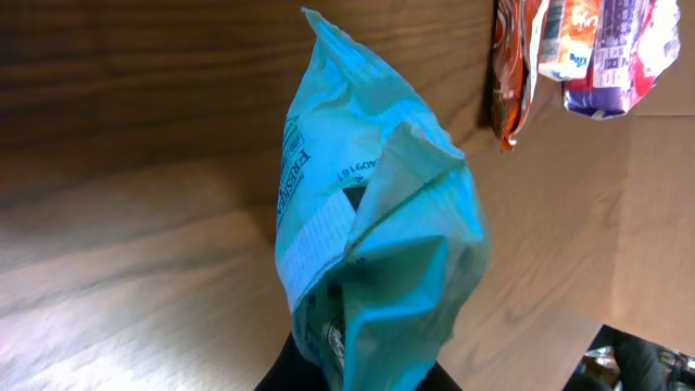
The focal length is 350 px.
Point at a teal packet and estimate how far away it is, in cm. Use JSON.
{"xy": [382, 246], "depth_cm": 6.4}
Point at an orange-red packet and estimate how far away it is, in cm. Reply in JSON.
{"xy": [519, 61], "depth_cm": 24.6}
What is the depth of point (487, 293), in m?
0.322
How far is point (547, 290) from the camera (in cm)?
42.7
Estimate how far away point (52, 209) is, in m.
0.113
